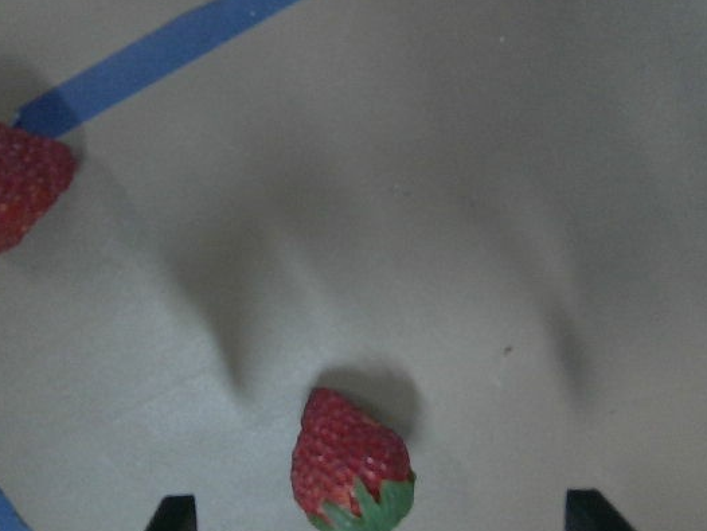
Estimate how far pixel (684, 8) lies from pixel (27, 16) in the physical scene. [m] 0.154
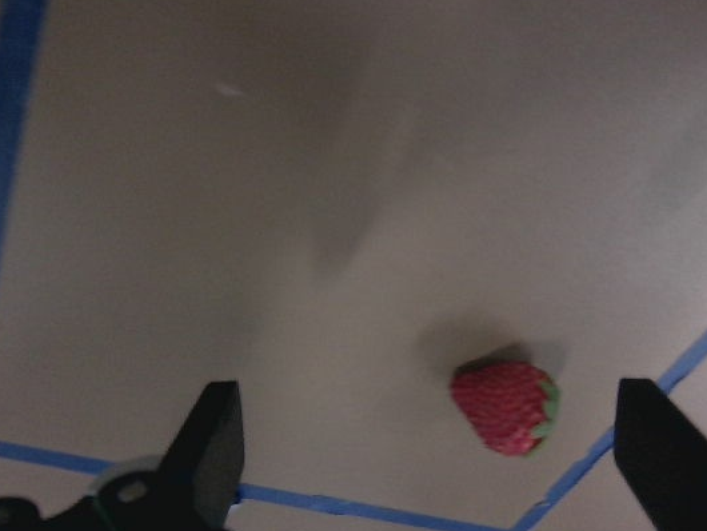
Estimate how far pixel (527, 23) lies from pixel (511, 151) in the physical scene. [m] 0.035
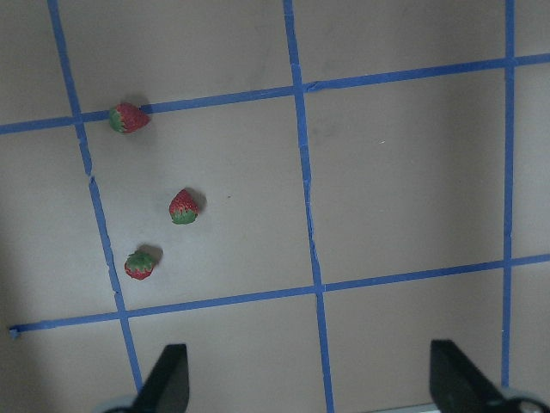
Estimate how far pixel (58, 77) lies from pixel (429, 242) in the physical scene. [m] 0.461
